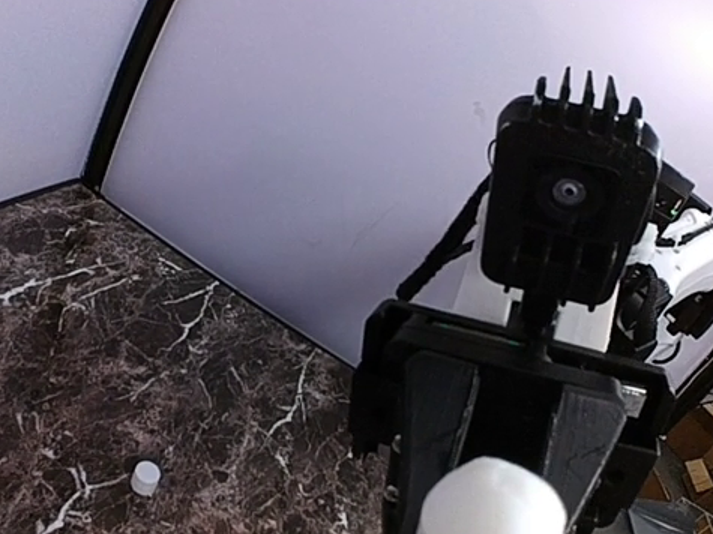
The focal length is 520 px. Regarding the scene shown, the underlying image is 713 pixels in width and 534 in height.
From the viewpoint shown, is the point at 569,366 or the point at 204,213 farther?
the point at 204,213

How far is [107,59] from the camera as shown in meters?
0.69

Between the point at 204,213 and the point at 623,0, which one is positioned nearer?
the point at 623,0

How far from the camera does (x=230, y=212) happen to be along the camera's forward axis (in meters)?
0.78

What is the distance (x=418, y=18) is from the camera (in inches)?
24.46

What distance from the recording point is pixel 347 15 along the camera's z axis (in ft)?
2.11

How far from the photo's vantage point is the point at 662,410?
13.7 cm

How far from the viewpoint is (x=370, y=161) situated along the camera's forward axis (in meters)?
0.70

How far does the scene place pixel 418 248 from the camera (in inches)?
28.38

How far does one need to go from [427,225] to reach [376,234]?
75 millimetres

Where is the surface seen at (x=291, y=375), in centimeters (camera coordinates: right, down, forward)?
(-8.3, 13.9, 64.8)

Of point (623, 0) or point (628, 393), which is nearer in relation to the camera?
point (628, 393)

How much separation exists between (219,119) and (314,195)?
190mm

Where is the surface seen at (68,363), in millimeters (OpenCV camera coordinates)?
(-300, 96, 472)

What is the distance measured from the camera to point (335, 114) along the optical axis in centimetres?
69.2

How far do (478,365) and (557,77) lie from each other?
0.58 m

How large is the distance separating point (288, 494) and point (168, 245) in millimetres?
428

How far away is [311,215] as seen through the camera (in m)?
0.75

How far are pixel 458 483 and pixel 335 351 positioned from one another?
2.483 feet

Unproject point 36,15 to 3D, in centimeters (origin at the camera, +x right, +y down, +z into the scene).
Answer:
(-40.1, -31.4, 50.7)

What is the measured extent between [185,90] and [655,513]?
42.40 inches

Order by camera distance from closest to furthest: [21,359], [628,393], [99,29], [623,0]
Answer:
[628,393] < [21,359] < [623,0] < [99,29]

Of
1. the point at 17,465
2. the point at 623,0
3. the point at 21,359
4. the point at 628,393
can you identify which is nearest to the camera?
the point at 628,393
